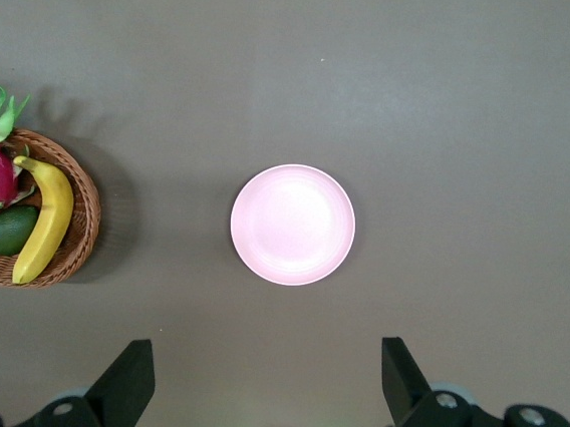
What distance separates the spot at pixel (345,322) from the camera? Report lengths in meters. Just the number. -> 0.668
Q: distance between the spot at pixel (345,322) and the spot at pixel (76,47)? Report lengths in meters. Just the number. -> 0.621
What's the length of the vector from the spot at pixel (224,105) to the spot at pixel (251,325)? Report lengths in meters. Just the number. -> 0.371
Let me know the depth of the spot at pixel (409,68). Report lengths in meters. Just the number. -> 0.584
